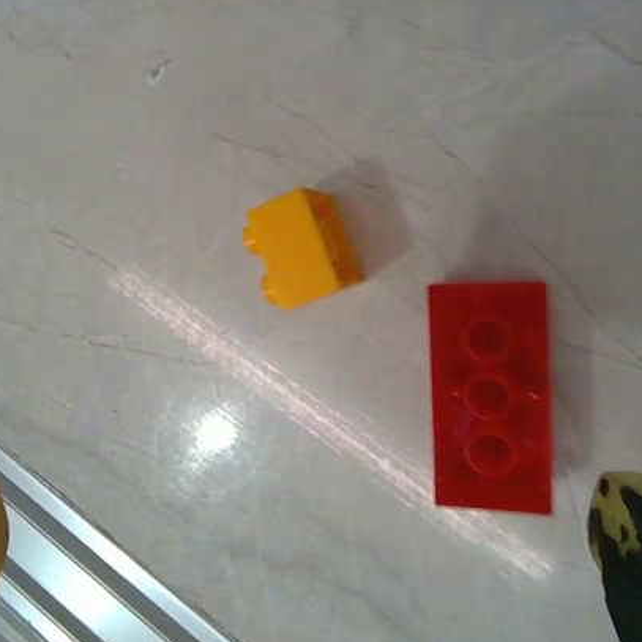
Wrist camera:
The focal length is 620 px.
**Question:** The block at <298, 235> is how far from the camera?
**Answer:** Roughly 18 centimetres.

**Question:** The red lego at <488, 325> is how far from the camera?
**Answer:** Roughly 17 centimetres.

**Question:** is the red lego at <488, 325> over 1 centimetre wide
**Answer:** Yep.

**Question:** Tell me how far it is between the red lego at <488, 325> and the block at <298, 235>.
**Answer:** Roughly 6 centimetres.

